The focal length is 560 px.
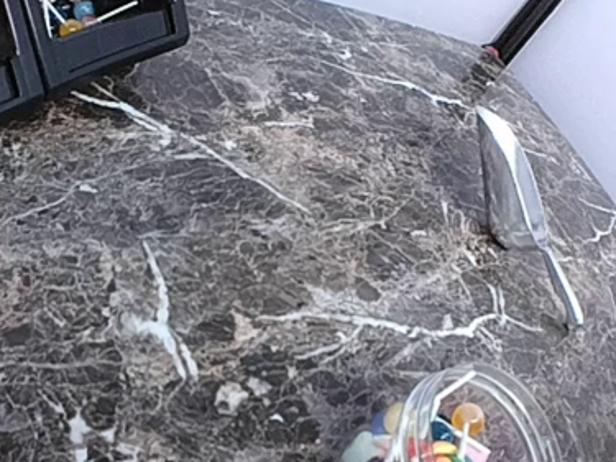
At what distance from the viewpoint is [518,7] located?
776 millimetres

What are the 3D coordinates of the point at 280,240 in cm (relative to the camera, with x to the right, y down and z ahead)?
(-1.5, 0.5, 30.2)

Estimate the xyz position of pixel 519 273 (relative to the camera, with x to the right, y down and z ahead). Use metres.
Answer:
(0.163, 0.030, 0.413)

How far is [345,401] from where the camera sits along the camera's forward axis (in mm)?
256

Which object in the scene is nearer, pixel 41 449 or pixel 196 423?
pixel 41 449

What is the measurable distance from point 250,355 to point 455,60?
0.53 metres

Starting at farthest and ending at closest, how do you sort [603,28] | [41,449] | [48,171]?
1. [603,28]
2. [48,171]
3. [41,449]

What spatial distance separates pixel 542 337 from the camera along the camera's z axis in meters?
0.38

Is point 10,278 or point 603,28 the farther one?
point 603,28

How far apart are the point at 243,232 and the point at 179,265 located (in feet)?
0.15

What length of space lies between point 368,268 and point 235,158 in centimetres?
10.0

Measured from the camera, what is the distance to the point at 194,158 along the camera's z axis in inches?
12.20

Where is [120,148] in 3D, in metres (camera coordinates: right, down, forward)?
(-0.098, -0.045, 0.287)

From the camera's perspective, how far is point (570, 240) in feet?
1.64

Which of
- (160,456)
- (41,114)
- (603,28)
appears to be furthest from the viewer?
(603,28)

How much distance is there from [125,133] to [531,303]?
302 millimetres

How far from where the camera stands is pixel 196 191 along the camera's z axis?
0.29 metres

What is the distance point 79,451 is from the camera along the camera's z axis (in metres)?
0.18

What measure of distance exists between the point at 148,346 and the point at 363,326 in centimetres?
11.8

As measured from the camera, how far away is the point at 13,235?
222 millimetres

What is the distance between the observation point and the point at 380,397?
0.27 meters

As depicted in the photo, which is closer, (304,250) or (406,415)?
(406,415)

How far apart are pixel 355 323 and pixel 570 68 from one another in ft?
2.21
